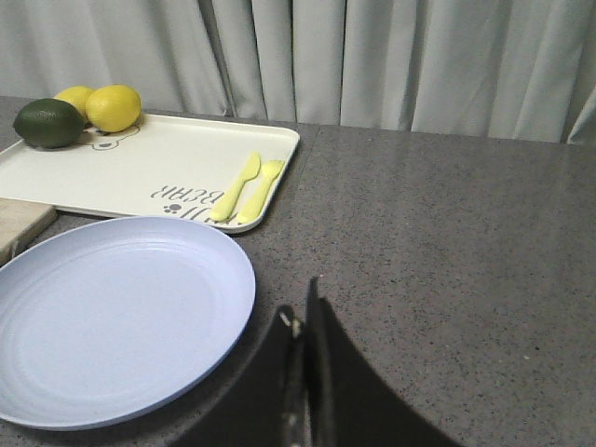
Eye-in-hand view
* **the plate at <123, 309> depth along approach from the jaw tips:** 245 mm
* **the plate at <123, 309> lateral position vs fingertips:** Left by 153 mm
